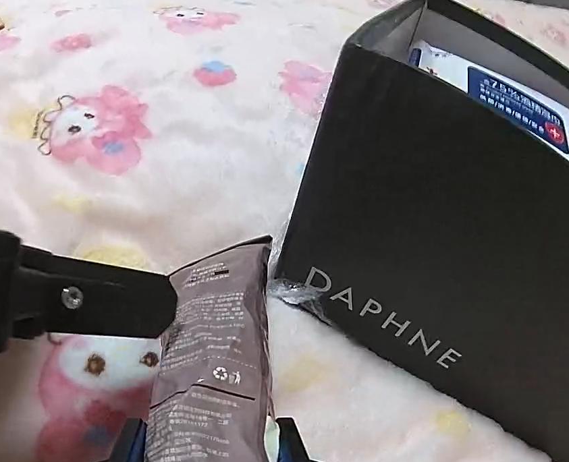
Say the depth of the surface at column 291, row 201. Use centimetres. Tell me briefly. -> The depth is 20.8 cm.
Could you estimate how far the surface at column 125, row 387 is from the camera, in centimetres? Tell me briefly. -> Around 12.9 cm.
Give me the range from the camera to the surface at column 87, row 345. Use centimetres. Tell me briefly. -> I'd say 13.5 cm.
Which one is closer to the lens, the surface at column 214, row 423 or the surface at column 13, row 65, in this image? Tell me briefly. -> The surface at column 214, row 423 is the nearer one.
Calculate the distance from the surface at column 291, row 201 to the surface at column 141, row 195. Use centimetres. Tell me briefly. -> About 7.3 cm.
Depth of the surface at column 394, row 44 from the viewer, in centimetres? Tell me briefly. -> I'd say 18.8 cm.
